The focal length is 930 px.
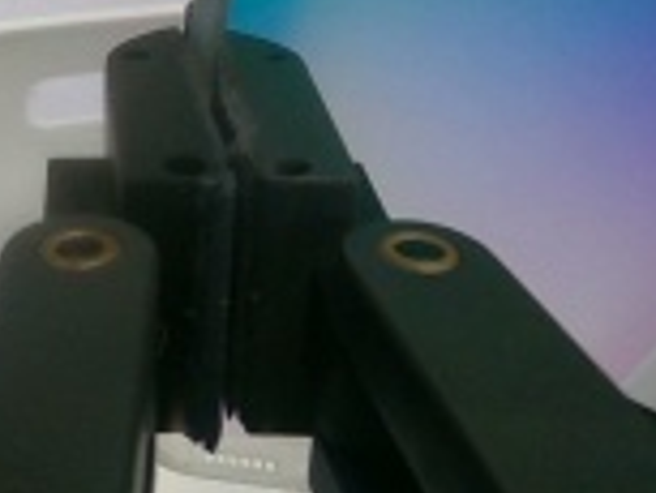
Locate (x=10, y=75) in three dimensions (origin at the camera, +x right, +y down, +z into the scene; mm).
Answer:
(-76, -41, 214)

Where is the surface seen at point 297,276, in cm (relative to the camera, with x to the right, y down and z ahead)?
(-0.3, 0.3, 8.9)

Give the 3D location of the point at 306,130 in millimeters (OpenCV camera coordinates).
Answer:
(-2, -12, 97)

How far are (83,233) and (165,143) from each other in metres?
0.017

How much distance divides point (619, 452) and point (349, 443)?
29 millimetres

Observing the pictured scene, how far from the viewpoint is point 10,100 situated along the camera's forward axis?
0.223m

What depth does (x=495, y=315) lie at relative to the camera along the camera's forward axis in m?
0.076

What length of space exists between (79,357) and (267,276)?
0.086ft

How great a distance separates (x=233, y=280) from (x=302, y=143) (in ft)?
0.050

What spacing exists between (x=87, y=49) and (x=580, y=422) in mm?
177

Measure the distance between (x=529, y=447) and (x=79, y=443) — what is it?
28mm

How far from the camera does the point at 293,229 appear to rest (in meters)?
0.087

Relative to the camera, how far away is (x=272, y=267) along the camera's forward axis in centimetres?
8.8

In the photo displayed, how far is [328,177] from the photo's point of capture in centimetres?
8.8

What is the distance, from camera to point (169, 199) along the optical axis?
86mm

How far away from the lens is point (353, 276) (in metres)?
0.080

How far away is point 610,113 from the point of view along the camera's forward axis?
150 mm

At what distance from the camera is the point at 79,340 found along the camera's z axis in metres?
0.067
